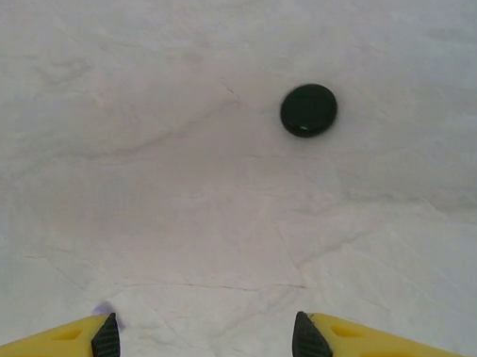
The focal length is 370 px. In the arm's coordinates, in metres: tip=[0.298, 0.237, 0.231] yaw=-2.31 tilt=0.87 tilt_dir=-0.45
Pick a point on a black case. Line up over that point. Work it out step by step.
Black case: pixel (307, 111)
Spot straight below the gripper: (294, 333)
Offset right in the image ≈ 0.030 m
Offset up in the image ≈ 0.179 m
Image right, in the arm's axes = (cos(yaw), sin(yaw)) = (cos(-2.31), sin(-2.31)) = (-0.674, -0.739)
Image up, in the arm's axes = (-sin(yaw), cos(yaw)) = (0.739, -0.674)
Move = offset right × image right + offset up × image up = 0.030 × (-0.674, -0.739) + 0.179 × (0.739, -0.674) = (0.112, -0.143) m
New position = tip + move = (0.298, 0.237) + (0.112, -0.143) = (0.410, 0.094) m
Length of the move = √(0.112² + (-0.143)²) = 0.182 m
Lined up already (within 0.02 m)? 0.182 ≥ 0.02, so no
